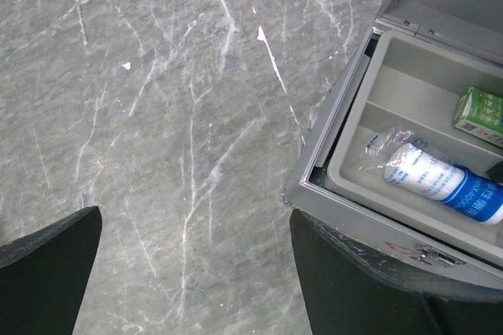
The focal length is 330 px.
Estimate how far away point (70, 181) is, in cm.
40.6
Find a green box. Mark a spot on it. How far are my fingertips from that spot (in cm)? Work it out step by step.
Where the fingertips would meet: at (194, 216), depth ≈ 14.9 cm
Green box: at (493, 118), depth ≈ 26.7 cm
Forward = object depth - fingertip depth = 26.7 - 14.9 = 11.8 cm
Right of the fingertips ≈ 23.8 cm
Down from the fingertips ≈ -6.6 cm
Straight-line distance = √(forward² + right² + down²) = √(11.8² + 23.8² + (-6.6)²) = 27.4 cm
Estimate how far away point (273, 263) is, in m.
0.374
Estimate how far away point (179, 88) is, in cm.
42.0
